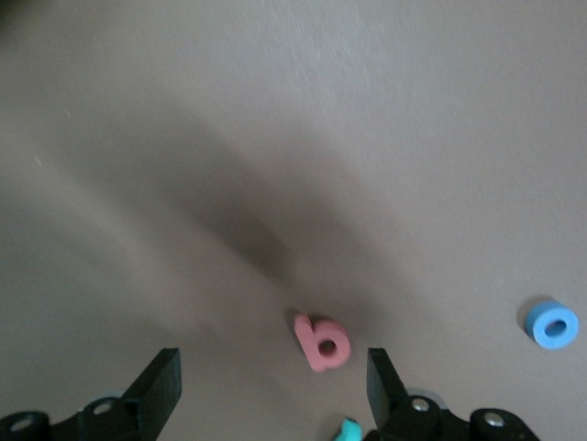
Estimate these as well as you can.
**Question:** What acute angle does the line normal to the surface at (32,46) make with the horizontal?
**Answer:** 90 degrees

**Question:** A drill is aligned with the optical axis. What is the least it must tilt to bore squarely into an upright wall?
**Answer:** 75 degrees

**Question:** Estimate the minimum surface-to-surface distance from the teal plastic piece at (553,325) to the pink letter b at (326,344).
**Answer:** 3.7 in

